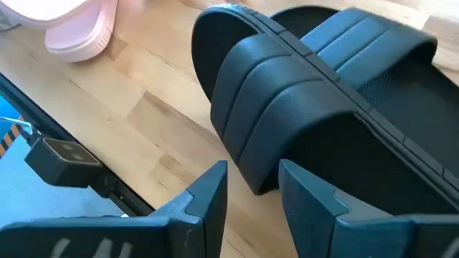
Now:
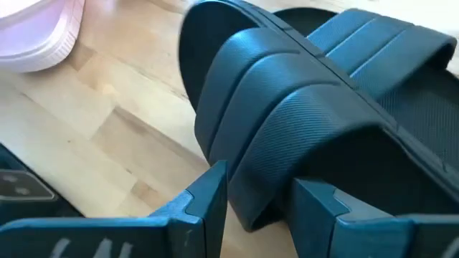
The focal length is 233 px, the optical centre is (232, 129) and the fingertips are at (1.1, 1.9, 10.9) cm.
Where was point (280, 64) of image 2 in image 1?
[275, 66]
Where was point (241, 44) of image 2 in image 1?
[244, 50]
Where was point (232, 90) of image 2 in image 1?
[238, 88]
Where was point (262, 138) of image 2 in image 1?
[262, 126]
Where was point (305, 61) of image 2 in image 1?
[295, 63]
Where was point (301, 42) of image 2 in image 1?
[293, 45]
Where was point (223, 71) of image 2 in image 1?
[231, 72]
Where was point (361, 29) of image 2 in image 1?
[351, 29]
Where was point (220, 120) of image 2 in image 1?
[230, 112]
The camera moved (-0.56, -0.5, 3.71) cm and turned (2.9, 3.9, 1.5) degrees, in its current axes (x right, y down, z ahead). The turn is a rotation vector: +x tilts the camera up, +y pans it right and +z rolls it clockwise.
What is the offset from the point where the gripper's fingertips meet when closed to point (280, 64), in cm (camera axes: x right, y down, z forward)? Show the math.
Match in image 1: (275, 66)
Lens distortion: small
Without the rotation = (275, 66) rotated by (-2.9, -3.9, -1.5) degrees = (257, 78)
Disparity in x = 257 − 280 = -23 px
Pixels from centre = 257 − 232 = 25 px
Depth = (focal length × move right − pixels from centre × move ahead) ÷ disparity = (233 × (-0.56) − 25 × 3.71) ÷ (-23) = (-130.48 − 92.75) ÷ (-23) = -223.23 ÷ (-23) = 9.7 cm
Right of the camera = (x − centre x) × depth ÷ focal length = (280 − 232) × 9.7 ÷ 233 = 2.0 cm
Down from the camera = (y − centre y) × depth ÷ focal length = (64 − 129) × 9.7 ÷ 233 = -2.7 cm
Offset = (right, down, depth) − fingertips = (2.0, -2.7, 9.7) − (1.1, 1.9, 10.9) = (0.9, -4.6, -1.2) cm
Between the fingers? no
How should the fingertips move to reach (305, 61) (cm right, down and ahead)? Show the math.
Match in image 1: (295, 63)
Lens distortion: small
Without the rotation = (295, 63) rotated by (-2.9, -3.9, -1.5) degrees = (276, 75)
Disparity in x = 276 − 305 = -29 px
Pixels from centre = 276 − 232 = 44 px
Depth = (focal length × move right − pixels from centre × move ahead) ÷ disparity = (233 × (-0.56) − 44 × 3.71) ÷ (-29) = (-130.48 − 163.24) ÷ (-29) = -293.72 ÷ (-29) = 10.1 cm
Right of the camera = (x − centre x) × depth ÷ focal length = (305 − 232) × 10.1 ÷ 233 = 3.2 cm
Down from the camera = (y − centre y) × depth ÷ focal length = (61 − 129) × 10.1 ÷ 233 = -2.9 cm
Offset = (right, down, depth) − fingertips = (3.2, -2.9, 10.1) − (1.1, 1.9, 10.9) = (2.1, -4.8, -0.8) cm
Between the fingers? no
